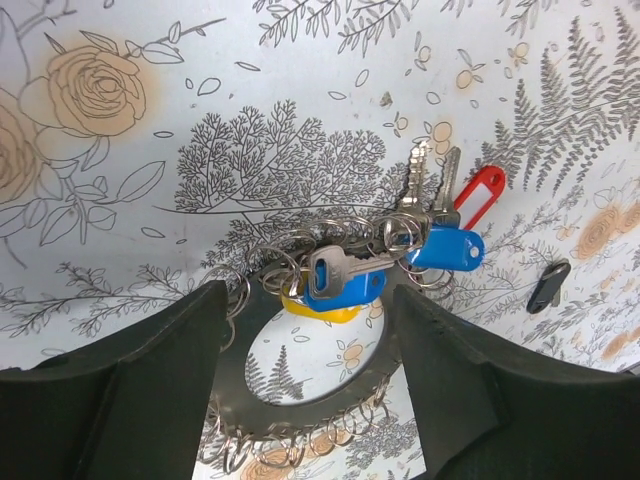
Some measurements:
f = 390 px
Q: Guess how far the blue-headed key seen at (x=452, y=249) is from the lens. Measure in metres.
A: around 0.205 m
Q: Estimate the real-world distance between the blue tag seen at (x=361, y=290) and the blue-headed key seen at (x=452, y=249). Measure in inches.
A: around 2.1 in
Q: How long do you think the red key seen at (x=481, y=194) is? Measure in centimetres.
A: around 3.3 cm
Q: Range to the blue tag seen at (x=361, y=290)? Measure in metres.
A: around 0.193 m
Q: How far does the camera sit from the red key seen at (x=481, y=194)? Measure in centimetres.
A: around 21.2 cm
